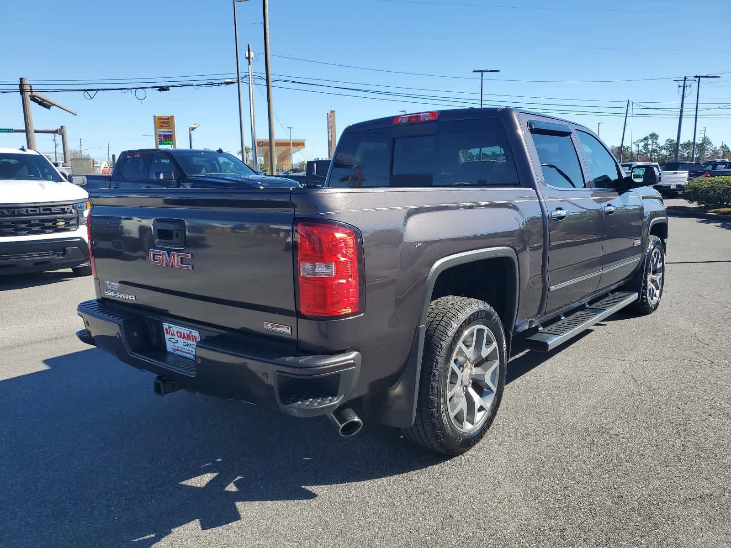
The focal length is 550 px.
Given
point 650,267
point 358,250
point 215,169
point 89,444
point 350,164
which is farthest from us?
point 215,169

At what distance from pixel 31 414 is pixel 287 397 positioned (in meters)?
2.36

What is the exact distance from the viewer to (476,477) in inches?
115

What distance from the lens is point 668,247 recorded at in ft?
37.4

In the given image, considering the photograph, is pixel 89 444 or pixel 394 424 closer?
pixel 394 424

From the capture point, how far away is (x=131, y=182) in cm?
1171

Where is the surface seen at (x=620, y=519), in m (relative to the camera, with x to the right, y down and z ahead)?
(1.18, 1.14, 2.55)

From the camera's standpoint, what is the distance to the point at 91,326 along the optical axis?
11.1 ft

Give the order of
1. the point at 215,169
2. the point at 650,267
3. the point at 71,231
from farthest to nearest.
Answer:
the point at 215,169 → the point at 71,231 → the point at 650,267

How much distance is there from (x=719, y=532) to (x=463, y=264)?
5.67ft

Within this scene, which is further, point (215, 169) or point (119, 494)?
point (215, 169)

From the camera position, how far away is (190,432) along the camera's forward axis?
3.46m

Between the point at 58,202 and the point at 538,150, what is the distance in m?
6.81

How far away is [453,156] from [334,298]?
204cm

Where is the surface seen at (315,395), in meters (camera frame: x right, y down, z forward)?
(-0.22, 0.53, 2.40)

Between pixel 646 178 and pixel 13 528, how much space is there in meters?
5.15

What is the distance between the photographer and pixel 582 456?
3.11 metres

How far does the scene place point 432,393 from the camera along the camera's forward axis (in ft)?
9.25

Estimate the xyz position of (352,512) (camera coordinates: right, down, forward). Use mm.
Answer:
(-62, 1145, 2637)

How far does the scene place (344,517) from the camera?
2.60 metres

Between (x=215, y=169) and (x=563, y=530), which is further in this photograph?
(x=215, y=169)

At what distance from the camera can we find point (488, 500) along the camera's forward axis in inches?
107

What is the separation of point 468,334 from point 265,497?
54.0 inches
